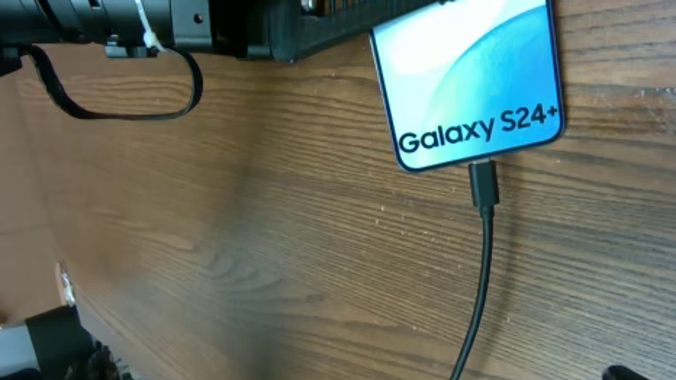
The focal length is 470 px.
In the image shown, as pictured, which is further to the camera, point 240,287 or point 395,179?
point 240,287

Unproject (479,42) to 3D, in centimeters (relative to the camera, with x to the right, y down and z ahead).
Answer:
(6.2, -6.4, 20.5)

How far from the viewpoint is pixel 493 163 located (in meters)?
0.224

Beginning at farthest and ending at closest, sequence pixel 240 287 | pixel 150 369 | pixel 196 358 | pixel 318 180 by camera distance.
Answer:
pixel 150 369 → pixel 196 358 → pixel 240 287 → pixel 318 180

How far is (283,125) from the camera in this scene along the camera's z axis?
0.339 metres

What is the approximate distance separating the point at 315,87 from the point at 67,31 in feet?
0.483

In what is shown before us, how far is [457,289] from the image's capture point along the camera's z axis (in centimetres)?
26.5

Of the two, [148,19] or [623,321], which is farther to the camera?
[623,321]

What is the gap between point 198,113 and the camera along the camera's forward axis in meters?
0.415

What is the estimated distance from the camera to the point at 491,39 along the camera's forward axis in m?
0.203

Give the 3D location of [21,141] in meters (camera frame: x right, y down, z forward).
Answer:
(-0.507, -0.077, 0.791)

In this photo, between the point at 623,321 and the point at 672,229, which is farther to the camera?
the point at 623,321

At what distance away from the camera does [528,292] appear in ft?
0.768

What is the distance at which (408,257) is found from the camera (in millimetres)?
286

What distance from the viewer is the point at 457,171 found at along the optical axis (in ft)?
0.816

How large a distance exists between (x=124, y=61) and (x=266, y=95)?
0.223 m

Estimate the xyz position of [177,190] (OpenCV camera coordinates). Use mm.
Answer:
(-157, 1, 476)

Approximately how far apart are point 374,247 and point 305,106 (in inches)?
4.09

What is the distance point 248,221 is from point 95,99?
11.38 inches

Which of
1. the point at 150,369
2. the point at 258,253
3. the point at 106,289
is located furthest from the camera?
the point at 106,289

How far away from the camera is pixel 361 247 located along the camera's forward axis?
12.27 inches

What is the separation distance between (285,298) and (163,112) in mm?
212

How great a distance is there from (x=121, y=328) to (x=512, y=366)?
63.2 centimetres
